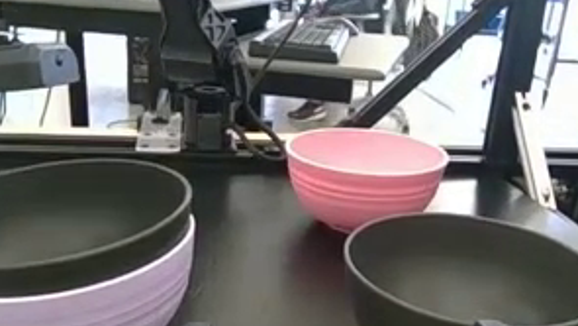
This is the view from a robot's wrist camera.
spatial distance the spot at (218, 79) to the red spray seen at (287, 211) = can't see any red spray
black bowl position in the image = (55, 220)
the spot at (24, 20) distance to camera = 125.3 centimeters
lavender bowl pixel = (65, 317)
